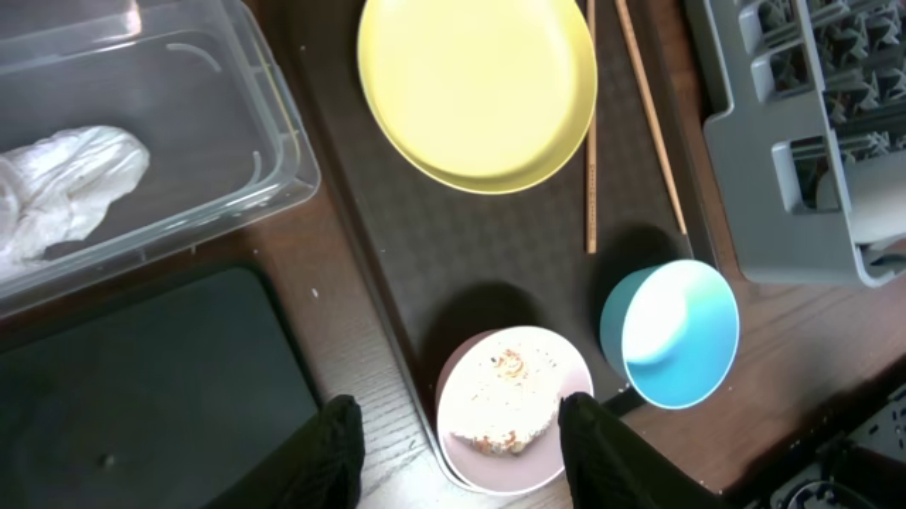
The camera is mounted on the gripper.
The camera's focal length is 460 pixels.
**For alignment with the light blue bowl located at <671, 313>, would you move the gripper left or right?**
The answer is right.

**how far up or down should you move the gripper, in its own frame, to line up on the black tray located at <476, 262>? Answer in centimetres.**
The up/down move of the end effector in its own frame that lines it up with the black tray located at <476, 262> is 9.0 cm down.

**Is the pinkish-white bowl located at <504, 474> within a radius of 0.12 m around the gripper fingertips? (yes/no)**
No.

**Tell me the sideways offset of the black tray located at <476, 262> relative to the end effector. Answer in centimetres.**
About 1.6 cm to the right.

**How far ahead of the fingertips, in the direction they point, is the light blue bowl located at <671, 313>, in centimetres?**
Still 27.3 cm.

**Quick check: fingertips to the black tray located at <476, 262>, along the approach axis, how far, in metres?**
Roughly 0.247 m.

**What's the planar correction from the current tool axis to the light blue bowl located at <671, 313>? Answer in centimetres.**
In the gripper's own frame, pointing the fingers straight at the light blue bowl located at <671, 313> calls for a shift of 19.1 cm to the right and 15.3 cm down.

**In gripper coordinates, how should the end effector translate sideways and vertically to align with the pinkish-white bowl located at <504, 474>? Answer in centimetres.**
Shift 3.6 cm to the right and 22.2 cm down.

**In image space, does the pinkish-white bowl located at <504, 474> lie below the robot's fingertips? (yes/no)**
Yes.

